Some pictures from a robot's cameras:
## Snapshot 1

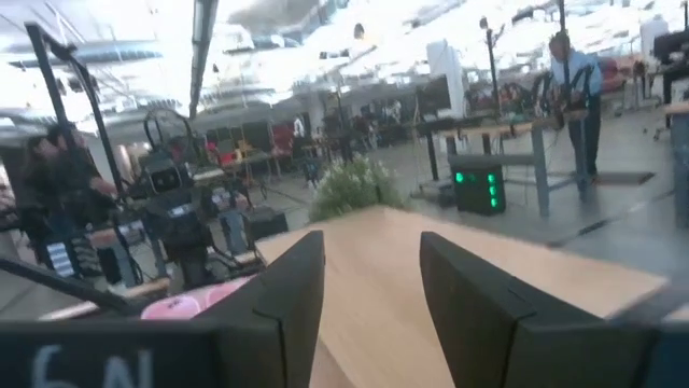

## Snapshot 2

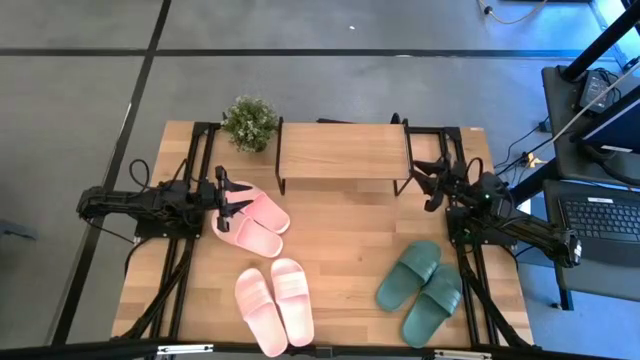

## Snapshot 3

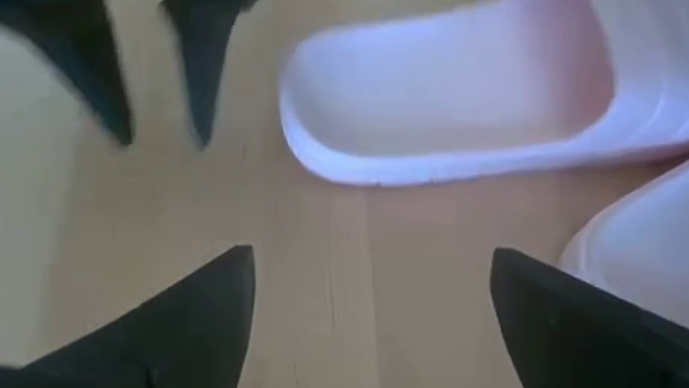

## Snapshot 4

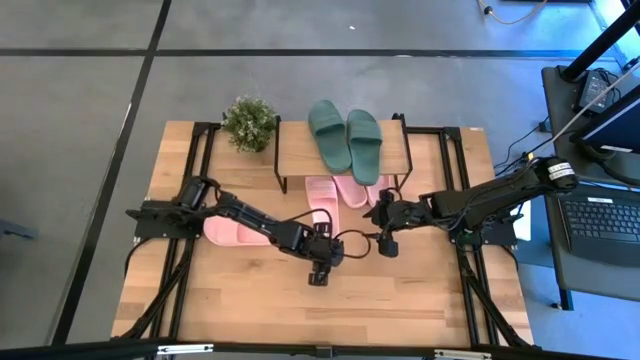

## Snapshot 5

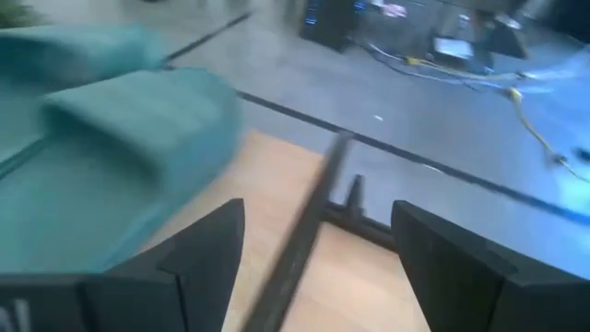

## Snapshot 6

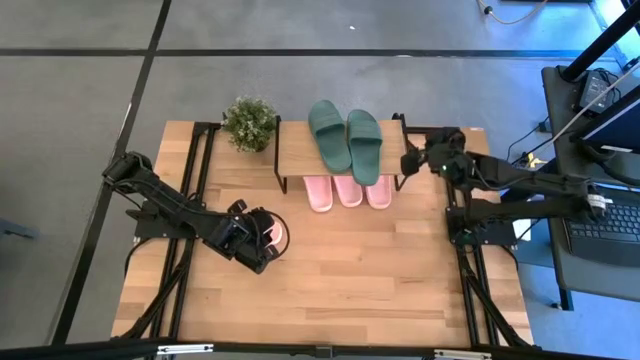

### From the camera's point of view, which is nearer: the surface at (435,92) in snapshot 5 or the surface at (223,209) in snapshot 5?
The surface at (223,209) in snapshot 5

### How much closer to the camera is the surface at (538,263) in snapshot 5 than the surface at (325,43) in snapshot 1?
13.9 ft

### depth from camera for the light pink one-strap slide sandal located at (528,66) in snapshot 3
0.8 ft

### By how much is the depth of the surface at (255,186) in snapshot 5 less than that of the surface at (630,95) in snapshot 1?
11.8 ft

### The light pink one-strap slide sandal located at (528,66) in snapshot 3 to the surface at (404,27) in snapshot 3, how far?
0.2 ft

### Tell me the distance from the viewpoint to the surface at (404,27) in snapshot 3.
0.8 ft

